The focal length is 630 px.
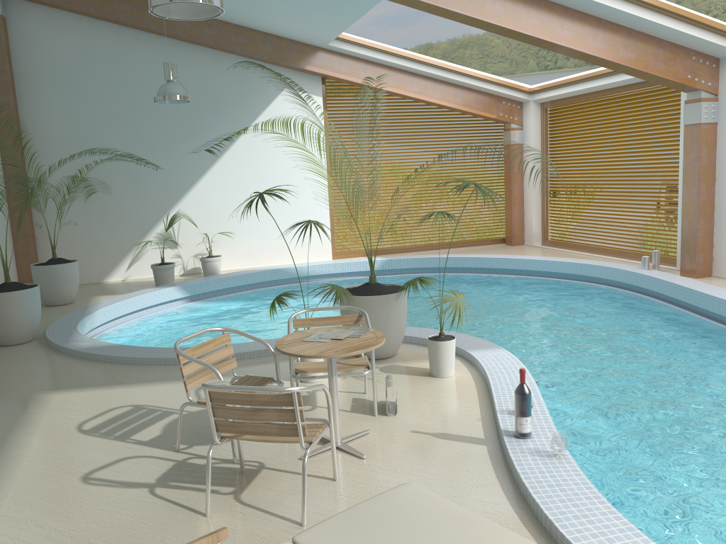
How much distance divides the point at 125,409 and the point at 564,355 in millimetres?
4352

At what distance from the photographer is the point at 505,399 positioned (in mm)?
4575

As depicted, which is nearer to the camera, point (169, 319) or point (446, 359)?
point (446, 359)

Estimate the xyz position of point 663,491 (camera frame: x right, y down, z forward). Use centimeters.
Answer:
(184, 134, 383)

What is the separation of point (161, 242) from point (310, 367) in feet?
26.4

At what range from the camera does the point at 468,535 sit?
228 cm

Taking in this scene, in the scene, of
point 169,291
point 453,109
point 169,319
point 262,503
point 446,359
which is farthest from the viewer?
point 453,109

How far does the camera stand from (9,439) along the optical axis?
14.8ft

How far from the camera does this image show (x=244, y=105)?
39.2 ft

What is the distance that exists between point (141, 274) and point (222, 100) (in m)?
3.60

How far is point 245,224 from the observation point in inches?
482

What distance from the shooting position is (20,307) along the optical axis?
715 centimetres

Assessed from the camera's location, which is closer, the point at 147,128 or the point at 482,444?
the point at 482,444

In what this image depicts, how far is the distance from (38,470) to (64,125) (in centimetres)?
865

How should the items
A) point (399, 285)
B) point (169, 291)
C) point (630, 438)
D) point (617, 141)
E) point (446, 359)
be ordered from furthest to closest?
point (617, 141)
point (169, 291)
point (399, 285)
point (446, 359)
point (630, 438)

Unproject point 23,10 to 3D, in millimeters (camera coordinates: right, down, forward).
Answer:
(-5748, -4417, 10631)

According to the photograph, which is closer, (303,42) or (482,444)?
(482,444)

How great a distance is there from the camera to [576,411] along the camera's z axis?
16.8ft

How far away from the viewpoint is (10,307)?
7088mm

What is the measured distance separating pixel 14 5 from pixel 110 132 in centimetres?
249

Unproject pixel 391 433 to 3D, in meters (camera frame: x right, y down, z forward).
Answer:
(0.20, 1.10, 4.27)

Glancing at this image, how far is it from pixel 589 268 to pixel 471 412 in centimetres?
662

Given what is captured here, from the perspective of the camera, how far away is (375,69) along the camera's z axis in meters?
12.3
